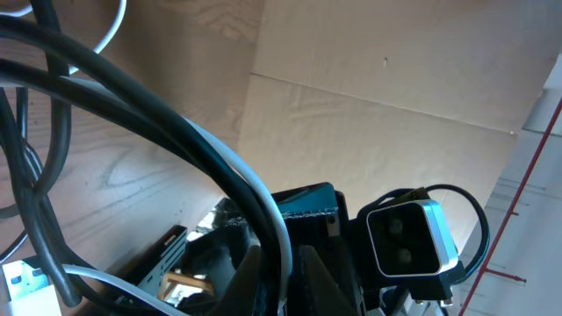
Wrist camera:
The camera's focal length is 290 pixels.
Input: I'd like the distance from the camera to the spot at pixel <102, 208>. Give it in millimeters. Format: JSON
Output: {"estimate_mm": 338}
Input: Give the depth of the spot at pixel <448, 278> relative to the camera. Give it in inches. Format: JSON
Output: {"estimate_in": 6.4}
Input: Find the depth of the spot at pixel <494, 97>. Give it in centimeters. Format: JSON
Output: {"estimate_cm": 75.2}
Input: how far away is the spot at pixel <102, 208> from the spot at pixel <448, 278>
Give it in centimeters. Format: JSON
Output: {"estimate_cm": 35.7}
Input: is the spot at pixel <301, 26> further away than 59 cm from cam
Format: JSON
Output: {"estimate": true}
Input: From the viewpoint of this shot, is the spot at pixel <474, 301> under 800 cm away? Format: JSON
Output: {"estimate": true}
